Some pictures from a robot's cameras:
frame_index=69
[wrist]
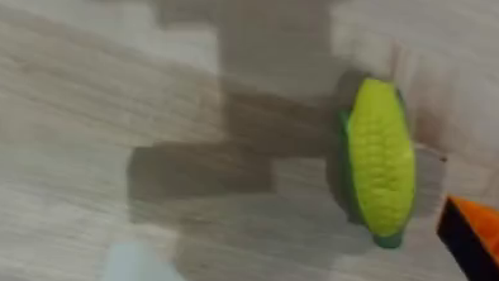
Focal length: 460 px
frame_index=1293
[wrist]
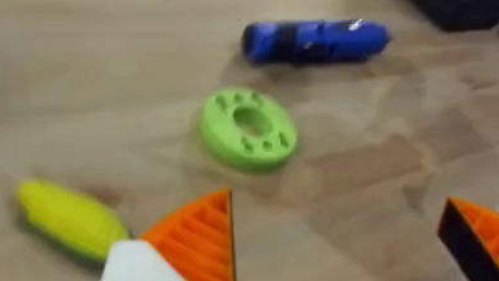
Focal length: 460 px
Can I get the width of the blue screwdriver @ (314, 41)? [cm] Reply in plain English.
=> roughly 4.9 cm
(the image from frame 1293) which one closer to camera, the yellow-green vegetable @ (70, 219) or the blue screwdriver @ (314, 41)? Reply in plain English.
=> the yellow-green vegetable
